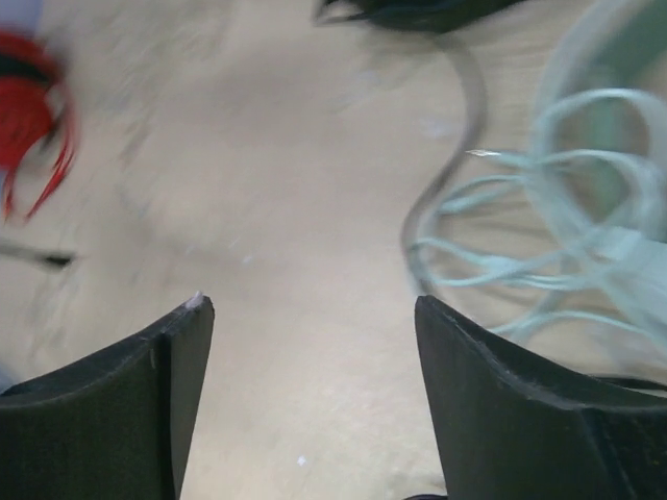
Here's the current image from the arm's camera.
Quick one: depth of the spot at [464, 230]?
296 mm.

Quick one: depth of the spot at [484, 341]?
102 mm.

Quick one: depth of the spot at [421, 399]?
297 mm.

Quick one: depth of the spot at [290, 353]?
353 mm.

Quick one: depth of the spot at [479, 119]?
299 mm.

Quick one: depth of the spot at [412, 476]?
294 mm.

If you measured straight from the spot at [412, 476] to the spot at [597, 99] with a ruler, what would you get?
257 mm.

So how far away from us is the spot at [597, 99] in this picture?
265 mm.

